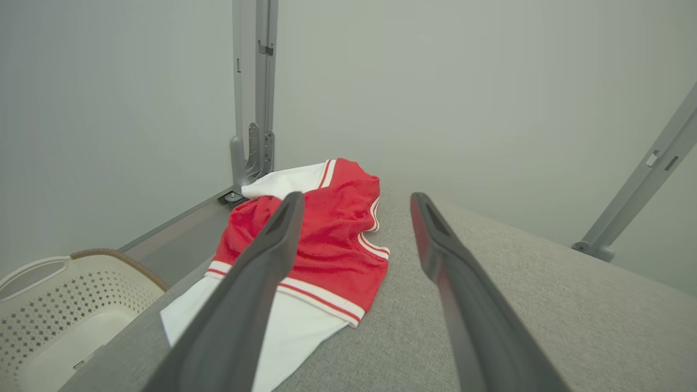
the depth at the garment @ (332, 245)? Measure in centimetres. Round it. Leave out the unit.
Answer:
29
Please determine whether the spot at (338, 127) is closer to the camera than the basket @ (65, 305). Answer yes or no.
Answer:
No.
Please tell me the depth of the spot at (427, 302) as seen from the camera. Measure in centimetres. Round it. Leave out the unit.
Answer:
26
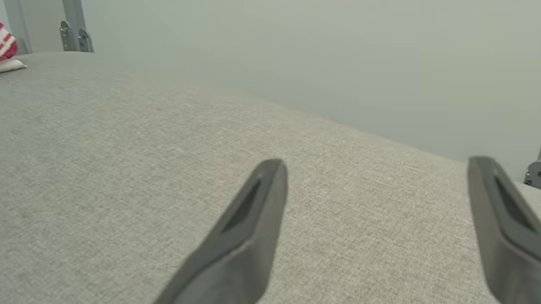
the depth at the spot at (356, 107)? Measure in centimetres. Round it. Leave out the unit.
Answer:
72
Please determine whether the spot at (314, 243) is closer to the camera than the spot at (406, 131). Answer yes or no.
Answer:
Yes.
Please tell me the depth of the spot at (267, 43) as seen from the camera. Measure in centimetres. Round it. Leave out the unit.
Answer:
78
